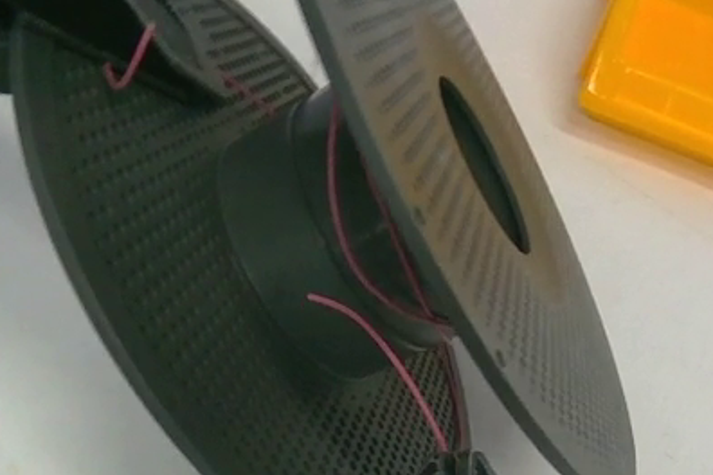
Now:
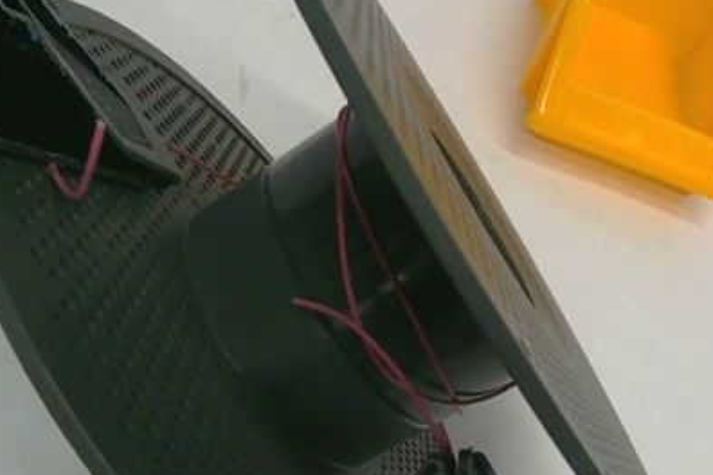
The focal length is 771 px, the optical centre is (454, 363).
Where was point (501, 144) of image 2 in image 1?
[555, 124]
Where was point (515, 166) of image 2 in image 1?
[567, 144]
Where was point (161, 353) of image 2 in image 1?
[171, 233]
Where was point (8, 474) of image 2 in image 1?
[74, 379]
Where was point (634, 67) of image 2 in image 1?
[698, 56]
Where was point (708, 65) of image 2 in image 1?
out of view
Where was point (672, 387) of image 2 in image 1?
[705, 357]
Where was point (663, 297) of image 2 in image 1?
[705, 273]
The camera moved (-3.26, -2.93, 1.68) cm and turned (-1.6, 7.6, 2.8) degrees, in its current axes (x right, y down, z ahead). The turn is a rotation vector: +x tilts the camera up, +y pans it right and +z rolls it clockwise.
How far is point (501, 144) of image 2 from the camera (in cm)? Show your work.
Same point in image 1: (555, 124)
Lens distortion: small
With the camera's turn undone = (555, 124) rotated by (1.6, -7.6, -2.8) degrees = (440, 100)
Parallax in x = 440 - 501 = -61 px
Pixels from centre = 440 - 454 = -14 px
Depth = (focal length * move right - pixels from centre * move ahead) / parallax = (771 * (-3.26) - (-14) * 1.68) / (-61) = (-2513.46 - (-23.52)) / (-61) = -2489.94 / (-61) = 40.8 cm
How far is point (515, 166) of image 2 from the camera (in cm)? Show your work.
Same point in image 1: (567, 144)
Lens distortion: small
With the camera's turn undone = (567, 144) rotated by (1.6, -7.6, -2.8) degrees = (453, 120)
Parallax in x = 453 - 515 = -62 px
Pixels from centre = 453 - 454 = -1 px
Depth = (focal length * move right - pixels from centre * move ahead) / parallax = (771 * (-3.26) - (-1) * 1.68) / (-62) = (-2513.46 - (-1.68)) / (-62) = -2511.78 / (-62) = 40.5 cm
